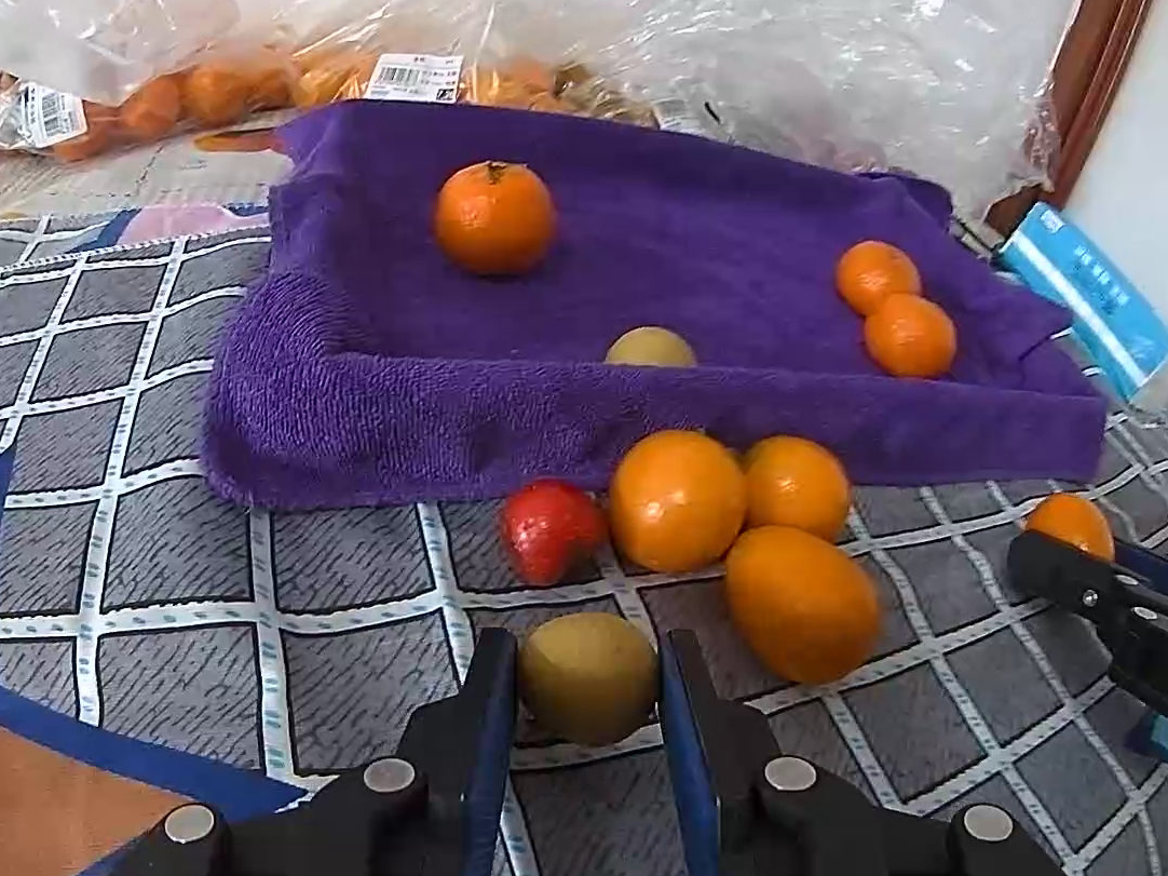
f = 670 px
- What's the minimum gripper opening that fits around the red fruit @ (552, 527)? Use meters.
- 0.022 m.
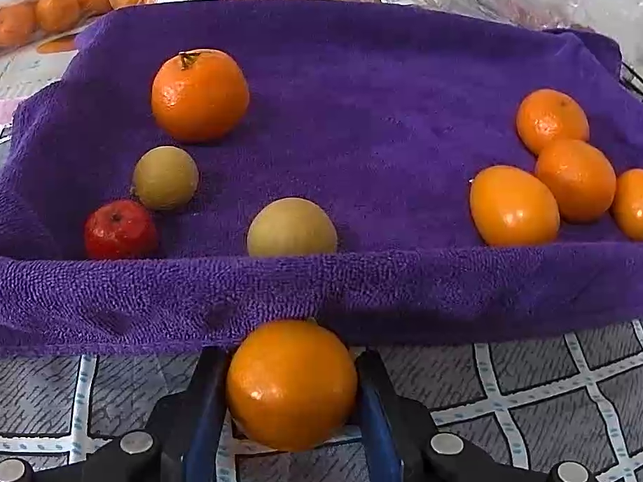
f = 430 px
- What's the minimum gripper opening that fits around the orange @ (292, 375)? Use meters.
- 0.031 m.
